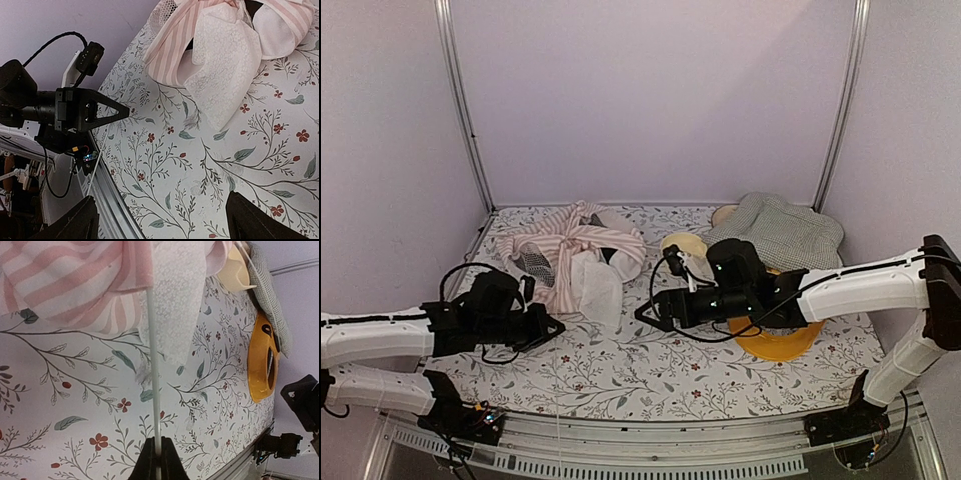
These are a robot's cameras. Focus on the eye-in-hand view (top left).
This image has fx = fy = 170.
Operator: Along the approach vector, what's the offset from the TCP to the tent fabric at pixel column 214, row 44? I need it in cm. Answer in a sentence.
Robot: The tent fabric at pixel column 214, row 44 lies ahead of the gripper tips, along the gripper axis, by 18.9 centimeters.
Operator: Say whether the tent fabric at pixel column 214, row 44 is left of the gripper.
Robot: No
